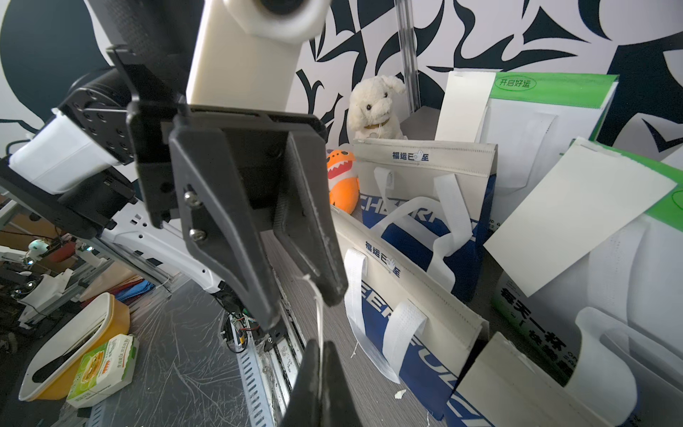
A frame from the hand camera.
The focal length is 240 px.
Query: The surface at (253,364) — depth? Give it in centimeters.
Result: 48.9
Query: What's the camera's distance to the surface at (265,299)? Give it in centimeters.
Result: 9.1
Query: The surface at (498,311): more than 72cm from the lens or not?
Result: no
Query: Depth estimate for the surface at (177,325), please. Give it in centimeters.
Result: 63.4
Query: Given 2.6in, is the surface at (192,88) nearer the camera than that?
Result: no
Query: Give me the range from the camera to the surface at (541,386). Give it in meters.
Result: 0.141
